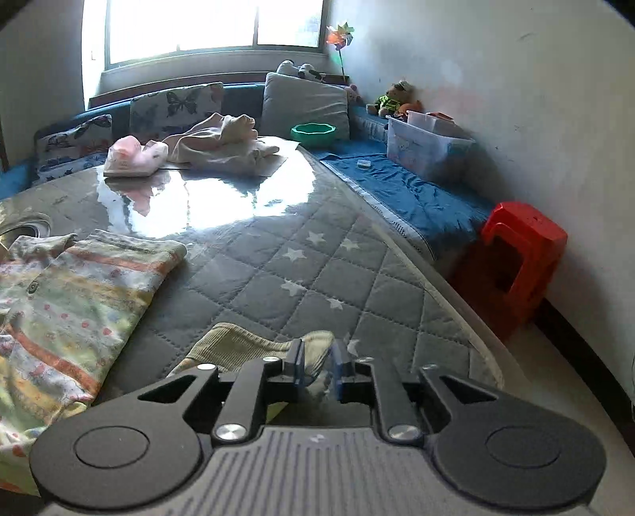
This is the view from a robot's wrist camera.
<question>Point to a plastic box. Answer in JSON.</question>
<answer>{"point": [424, 147]}</answer>
<question>Give a pixel on a green bowl, and its distance along the optical axis in m. Answer in JSON.</question>
<answer>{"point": [313, 133], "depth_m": 1.52}</answer>
<question>Do you think the spot at 384,94 or the spot at 445,204 is closer to the camera? Answer in JSON.</question>
<answer>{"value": "spot at 445,204"}</answer>
<question>Can you see whether the red stool at 516,254 or the spot at 80,187 is farther from the camera? Answer in JSON.</question>
<answer>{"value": "red stool at 516,254"}</answer>
